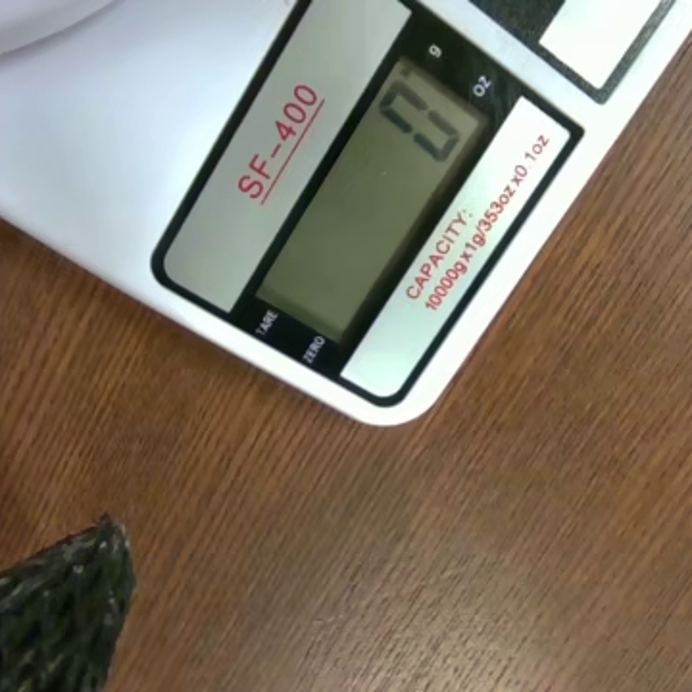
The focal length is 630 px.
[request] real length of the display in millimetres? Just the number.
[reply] 51
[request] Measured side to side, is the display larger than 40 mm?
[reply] No
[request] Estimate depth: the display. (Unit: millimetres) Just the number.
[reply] 117
